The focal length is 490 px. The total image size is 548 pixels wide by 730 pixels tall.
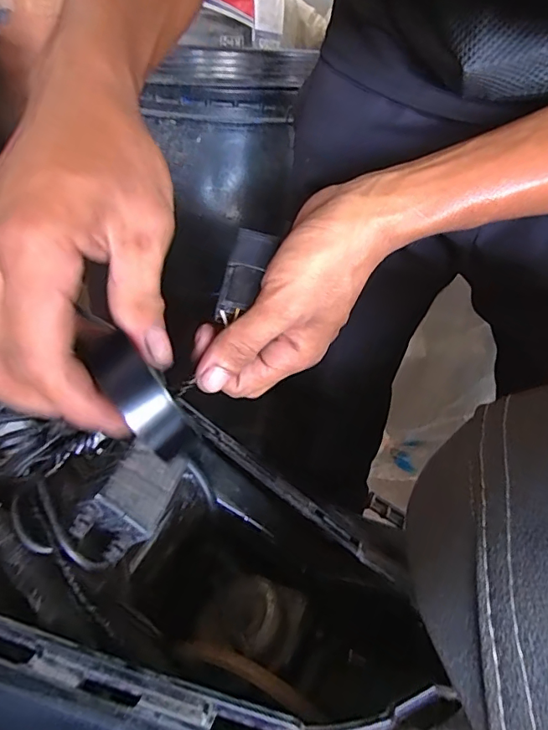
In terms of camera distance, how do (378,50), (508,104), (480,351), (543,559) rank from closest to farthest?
(543,559) → (508,104) → (378,50) → (480,351)

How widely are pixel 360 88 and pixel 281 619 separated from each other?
387 mm

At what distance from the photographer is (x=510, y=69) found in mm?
291

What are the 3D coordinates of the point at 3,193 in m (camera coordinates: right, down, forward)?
(-0.104, -0.069, 0.193)

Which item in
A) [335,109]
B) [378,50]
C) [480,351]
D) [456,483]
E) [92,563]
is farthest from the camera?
[480,351]

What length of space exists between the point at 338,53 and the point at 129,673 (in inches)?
17.44

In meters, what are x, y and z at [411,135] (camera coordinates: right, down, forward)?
(0.111, -0.186, 0.359)

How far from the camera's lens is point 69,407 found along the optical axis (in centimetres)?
20.6

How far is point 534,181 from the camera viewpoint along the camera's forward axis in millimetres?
245

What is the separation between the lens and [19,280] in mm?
188

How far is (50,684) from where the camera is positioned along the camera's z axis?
0.222 meters

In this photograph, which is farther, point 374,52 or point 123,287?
point 374,52

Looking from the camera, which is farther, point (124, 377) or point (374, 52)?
point (374, 52)

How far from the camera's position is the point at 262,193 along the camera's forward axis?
656mm

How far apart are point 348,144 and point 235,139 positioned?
0.294 meters

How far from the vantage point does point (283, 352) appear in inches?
11.26

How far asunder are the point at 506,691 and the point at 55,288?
0.623 feet

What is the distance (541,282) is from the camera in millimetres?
367

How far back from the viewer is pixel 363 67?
14.62 inches

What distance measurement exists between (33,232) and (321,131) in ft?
0.998

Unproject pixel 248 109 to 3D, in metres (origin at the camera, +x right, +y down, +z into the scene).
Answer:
(-0.032, -0.343, 0.610)

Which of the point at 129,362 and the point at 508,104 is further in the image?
the point at 508,104

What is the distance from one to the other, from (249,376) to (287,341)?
0.031 meters
